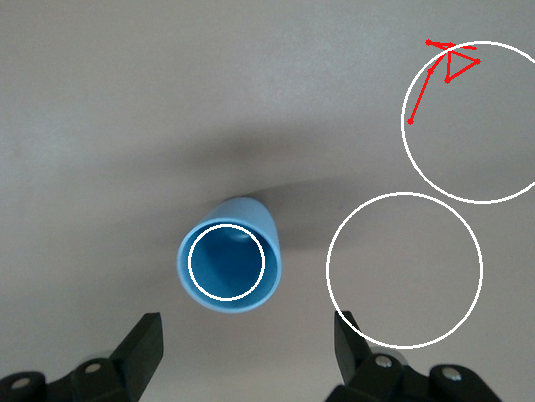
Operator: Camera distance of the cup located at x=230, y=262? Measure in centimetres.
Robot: Roughly 31.4 centimetres from the viewpoint.
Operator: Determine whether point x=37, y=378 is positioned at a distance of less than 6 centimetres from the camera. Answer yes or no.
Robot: No
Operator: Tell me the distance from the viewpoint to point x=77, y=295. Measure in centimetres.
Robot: The depth is 37.8 centimetres.
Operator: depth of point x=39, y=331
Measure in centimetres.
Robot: Point x=39, y=331 sits about 39.2 centimetres away.
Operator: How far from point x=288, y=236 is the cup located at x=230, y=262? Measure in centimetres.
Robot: About 7.1 centimetres.
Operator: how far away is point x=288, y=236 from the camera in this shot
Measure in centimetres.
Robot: I'd say 34.8 centimetres.
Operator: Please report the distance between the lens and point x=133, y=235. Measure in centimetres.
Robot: The depth is 35.4 centimetres.
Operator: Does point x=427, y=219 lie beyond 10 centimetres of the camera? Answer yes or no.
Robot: Yes
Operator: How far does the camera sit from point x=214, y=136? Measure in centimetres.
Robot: Approximately 32.2 centimetres.
